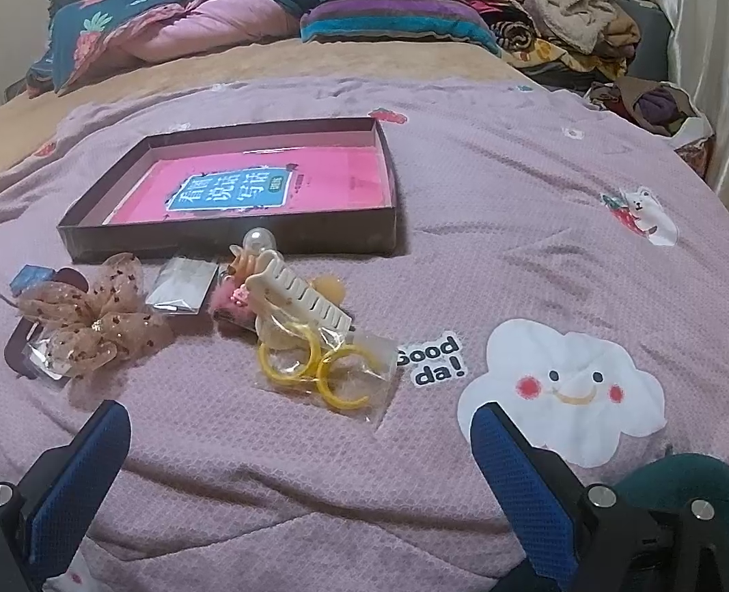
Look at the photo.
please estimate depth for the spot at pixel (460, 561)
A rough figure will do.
Its depth is about 7 in.

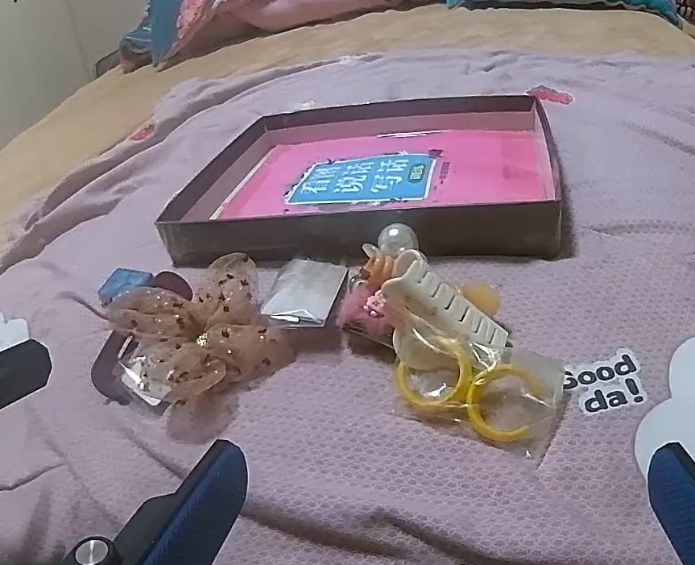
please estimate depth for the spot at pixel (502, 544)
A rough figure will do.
Its depth is about 7 in.

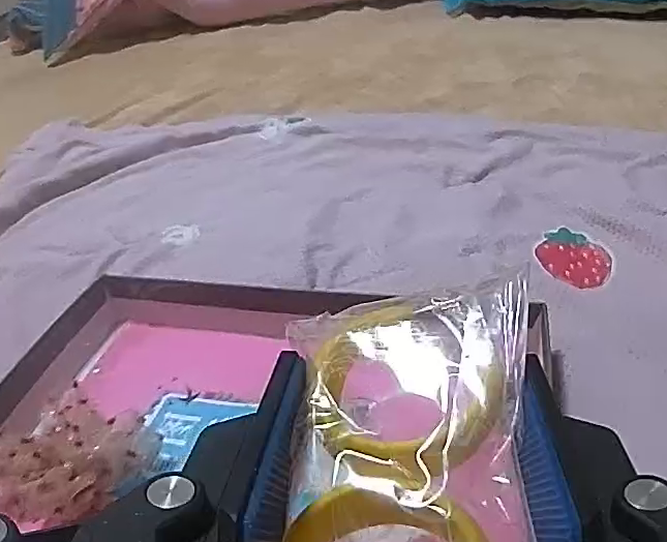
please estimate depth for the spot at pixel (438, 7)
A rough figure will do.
Its depth is about 46 in.

